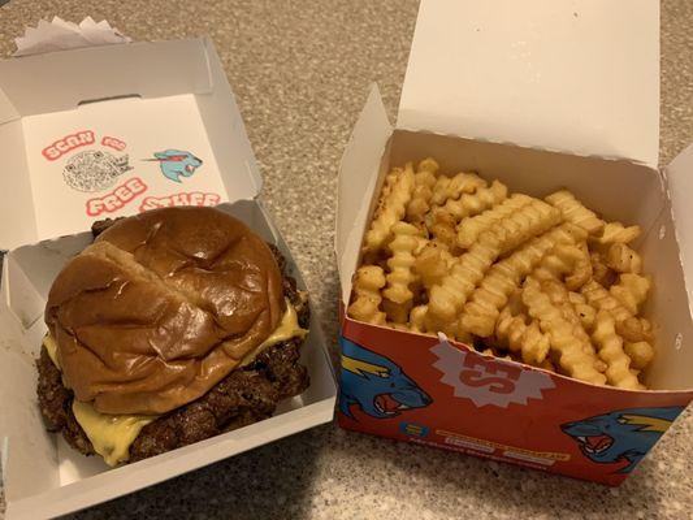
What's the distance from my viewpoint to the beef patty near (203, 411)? around 40.8 centimeters
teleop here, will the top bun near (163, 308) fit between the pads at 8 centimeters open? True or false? false
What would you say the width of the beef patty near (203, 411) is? around 11.2 centimeters
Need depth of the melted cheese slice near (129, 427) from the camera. around 40.8 centimeters
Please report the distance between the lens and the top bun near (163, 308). around 40.6 centimeters
